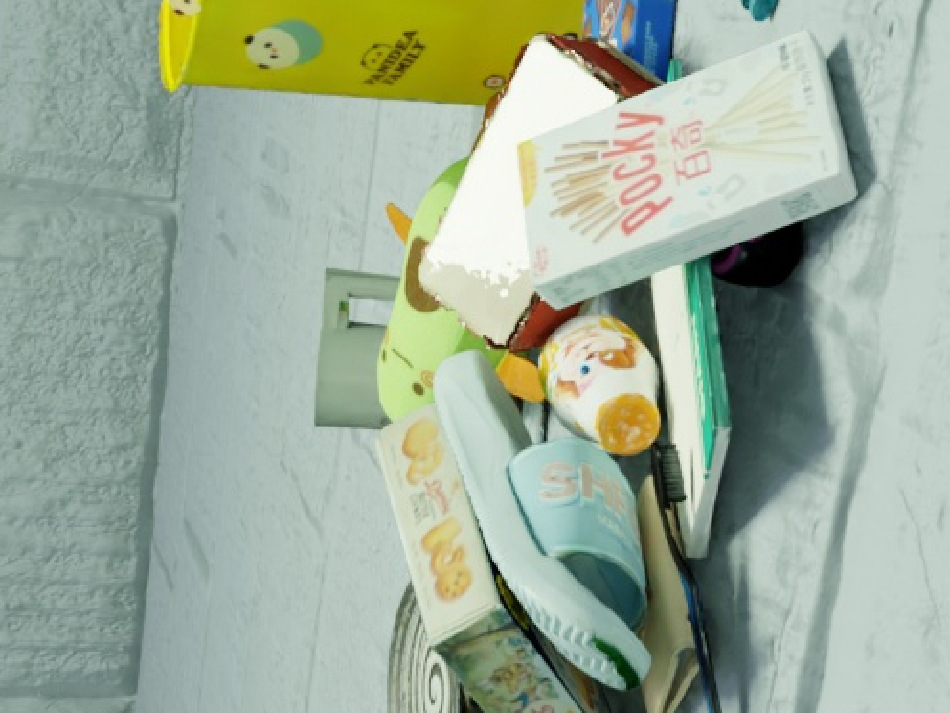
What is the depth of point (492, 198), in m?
0.946
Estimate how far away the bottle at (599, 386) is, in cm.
96.9
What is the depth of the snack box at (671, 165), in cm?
82.4
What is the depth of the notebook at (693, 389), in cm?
89.3
